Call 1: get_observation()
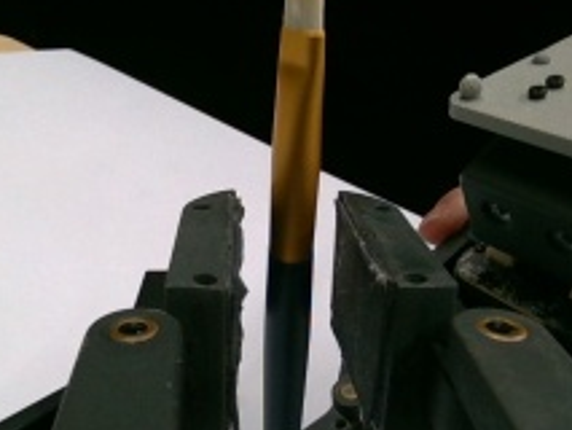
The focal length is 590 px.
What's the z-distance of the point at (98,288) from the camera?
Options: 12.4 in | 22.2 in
12.4 in
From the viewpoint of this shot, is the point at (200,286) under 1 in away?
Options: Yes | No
No
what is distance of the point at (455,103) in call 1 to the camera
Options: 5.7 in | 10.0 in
5.7 in
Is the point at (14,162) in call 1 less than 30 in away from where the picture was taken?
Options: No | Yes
Yes
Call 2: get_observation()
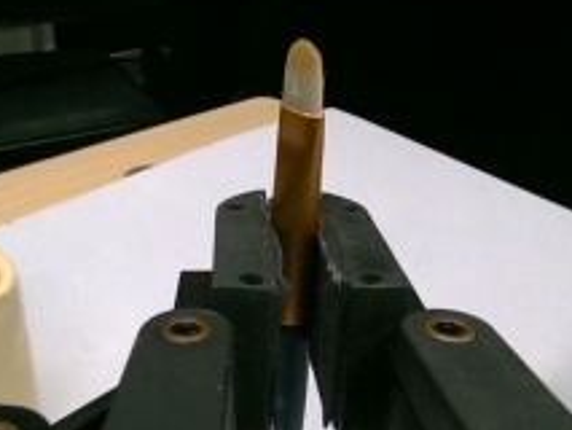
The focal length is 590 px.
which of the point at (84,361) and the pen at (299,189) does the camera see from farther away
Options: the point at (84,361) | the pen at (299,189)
the point at (84,361)
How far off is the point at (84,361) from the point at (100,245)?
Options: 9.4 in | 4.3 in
4.3 in
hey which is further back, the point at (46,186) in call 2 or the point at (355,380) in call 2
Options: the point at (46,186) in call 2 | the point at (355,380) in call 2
the point at (46,186) in call 2
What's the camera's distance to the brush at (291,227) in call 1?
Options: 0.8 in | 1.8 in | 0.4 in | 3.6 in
3.6 in
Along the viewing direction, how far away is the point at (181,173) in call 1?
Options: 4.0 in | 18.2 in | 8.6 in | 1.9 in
18.2 in
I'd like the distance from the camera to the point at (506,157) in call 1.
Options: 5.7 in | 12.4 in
5.7 in
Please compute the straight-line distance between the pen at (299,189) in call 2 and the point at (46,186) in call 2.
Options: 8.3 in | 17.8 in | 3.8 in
17.8 in
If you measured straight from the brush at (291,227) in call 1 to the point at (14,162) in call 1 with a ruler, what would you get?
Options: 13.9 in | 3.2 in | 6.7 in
13.9 in
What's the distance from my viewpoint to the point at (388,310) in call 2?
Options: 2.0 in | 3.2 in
3.2 in
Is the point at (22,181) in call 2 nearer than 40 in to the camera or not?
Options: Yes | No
Yes
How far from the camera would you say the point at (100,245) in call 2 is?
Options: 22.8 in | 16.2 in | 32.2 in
16.2 in
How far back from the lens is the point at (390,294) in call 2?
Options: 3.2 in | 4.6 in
3.2 in
